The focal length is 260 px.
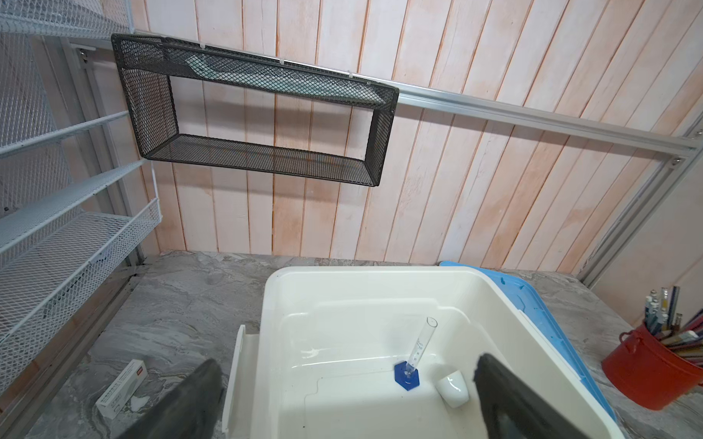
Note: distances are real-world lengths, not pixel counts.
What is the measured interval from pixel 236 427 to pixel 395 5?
1.838 feet

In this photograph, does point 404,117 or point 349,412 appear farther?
point 404,117

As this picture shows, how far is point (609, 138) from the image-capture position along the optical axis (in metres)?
0.539

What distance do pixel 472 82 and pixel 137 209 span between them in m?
0.707

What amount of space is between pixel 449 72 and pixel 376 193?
259 mm

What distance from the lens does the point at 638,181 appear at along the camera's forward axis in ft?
2.160

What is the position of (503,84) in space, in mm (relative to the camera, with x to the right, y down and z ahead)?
(297, -247, 512)

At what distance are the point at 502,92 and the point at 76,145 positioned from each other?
2.493ft

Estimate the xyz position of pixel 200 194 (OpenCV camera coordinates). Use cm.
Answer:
(-31.0, -4.8, 52.5)

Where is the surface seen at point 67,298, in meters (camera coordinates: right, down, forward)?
(-0.304, 0.079, 0.268)

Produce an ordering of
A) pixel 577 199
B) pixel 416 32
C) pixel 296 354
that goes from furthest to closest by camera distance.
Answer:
pixel 577 199, pixel 416 32, pixel 296 354

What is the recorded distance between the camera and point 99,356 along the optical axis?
14.51 inches

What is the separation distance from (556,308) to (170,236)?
0.920m

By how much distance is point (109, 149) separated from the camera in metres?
0.445

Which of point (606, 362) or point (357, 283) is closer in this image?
point (357, 283)

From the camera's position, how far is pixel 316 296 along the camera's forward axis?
35.6 cm

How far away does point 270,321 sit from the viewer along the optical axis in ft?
0.862

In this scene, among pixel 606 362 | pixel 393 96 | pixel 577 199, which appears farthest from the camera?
pixel 577 199

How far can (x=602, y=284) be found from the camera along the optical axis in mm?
748

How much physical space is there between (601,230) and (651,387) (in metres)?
0.412

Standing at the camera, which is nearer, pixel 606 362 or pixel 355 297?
pixel 355 297

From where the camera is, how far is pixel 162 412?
0.068 meters

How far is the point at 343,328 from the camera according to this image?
15.54 inches
